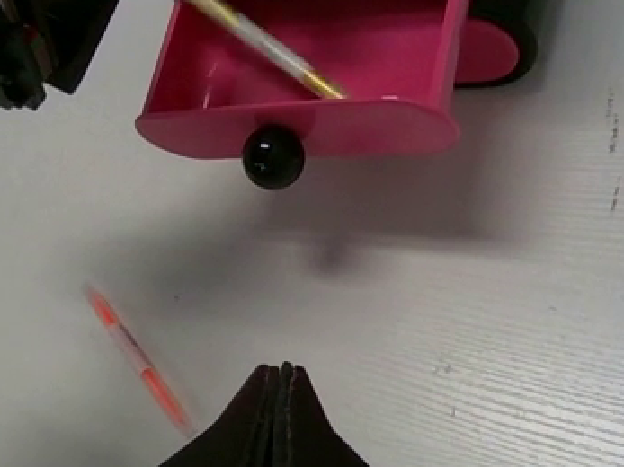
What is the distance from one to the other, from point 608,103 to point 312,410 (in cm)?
31.3

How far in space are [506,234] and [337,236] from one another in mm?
98

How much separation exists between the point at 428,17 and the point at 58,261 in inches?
12.80

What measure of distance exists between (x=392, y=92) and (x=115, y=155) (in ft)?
0.902

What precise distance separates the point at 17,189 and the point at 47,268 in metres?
0.106

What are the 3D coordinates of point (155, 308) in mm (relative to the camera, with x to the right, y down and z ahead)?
(-101, 48, 453)

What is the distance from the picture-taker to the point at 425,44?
350 mm

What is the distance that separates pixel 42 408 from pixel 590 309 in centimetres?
34.8

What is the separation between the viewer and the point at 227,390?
15.61 inches

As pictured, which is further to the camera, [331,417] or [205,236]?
[205,236]

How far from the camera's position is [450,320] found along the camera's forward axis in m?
0.352

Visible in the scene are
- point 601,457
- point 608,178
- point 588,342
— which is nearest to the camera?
point 601,457

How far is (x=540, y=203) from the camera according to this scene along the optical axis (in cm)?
36.0

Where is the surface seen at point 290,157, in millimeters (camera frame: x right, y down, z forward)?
(-10, -36, 340)

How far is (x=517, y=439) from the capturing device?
30.9 centimetres

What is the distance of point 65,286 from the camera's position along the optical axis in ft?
1.661

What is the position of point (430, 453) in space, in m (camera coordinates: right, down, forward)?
(0.056, 0.104, 0.324)

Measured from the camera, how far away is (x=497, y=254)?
35.8 centimetres

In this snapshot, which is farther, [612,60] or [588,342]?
[612,60]

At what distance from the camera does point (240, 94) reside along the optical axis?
40.3 cm

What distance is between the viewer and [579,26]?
15.73 inches

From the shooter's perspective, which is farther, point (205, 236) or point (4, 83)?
point (205, 236)

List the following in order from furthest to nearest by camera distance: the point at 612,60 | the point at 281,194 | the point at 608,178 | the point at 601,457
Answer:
the point at 281,194
the point at 612,60
the point at 608,178
the point at 601,457
